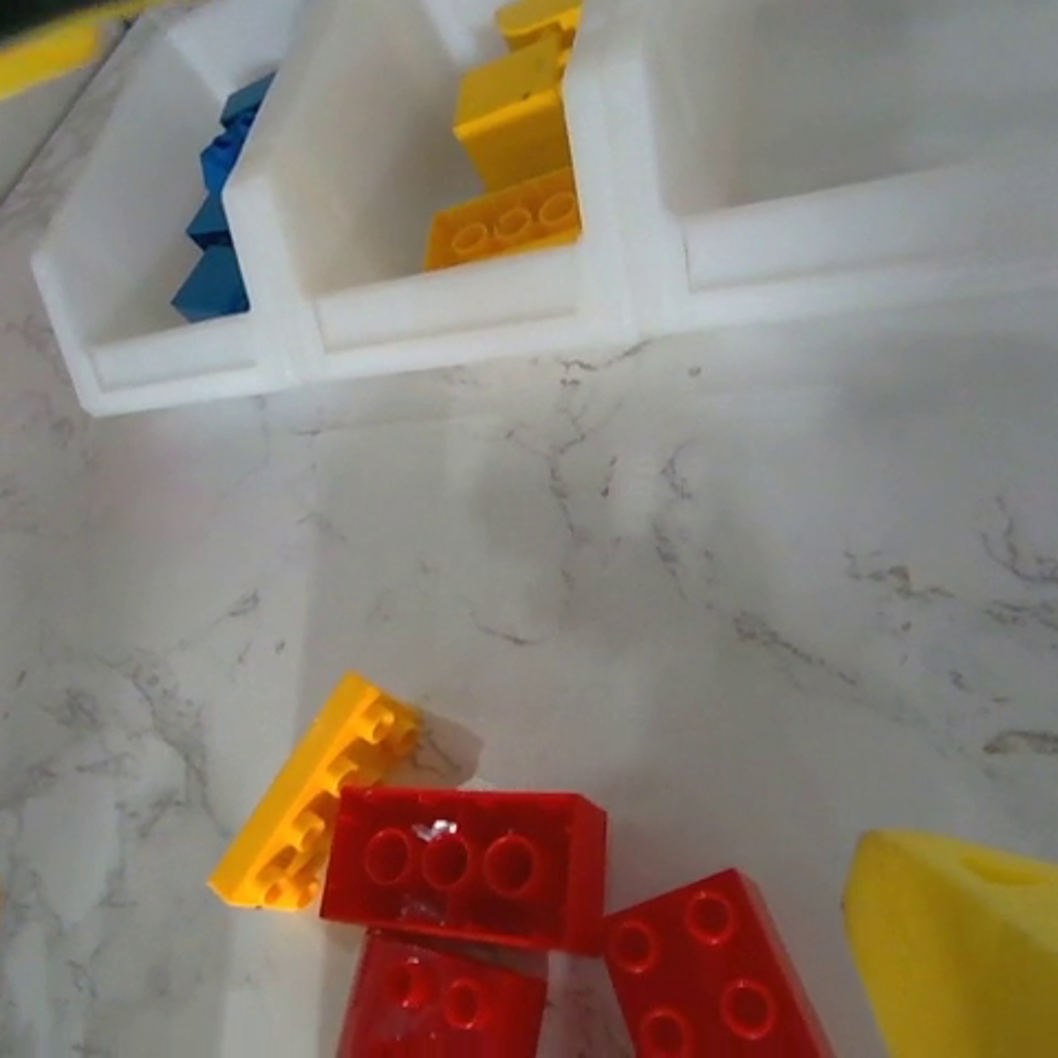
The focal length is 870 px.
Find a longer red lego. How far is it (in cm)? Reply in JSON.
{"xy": [499, 869], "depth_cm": 19.2}
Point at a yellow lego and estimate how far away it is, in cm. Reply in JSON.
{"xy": [362, 732], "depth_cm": 22.2}
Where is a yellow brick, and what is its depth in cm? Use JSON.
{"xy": [534, 214], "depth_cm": 28.6}
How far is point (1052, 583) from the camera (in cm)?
18.0
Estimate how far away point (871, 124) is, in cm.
25.7
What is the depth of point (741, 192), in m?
0.269
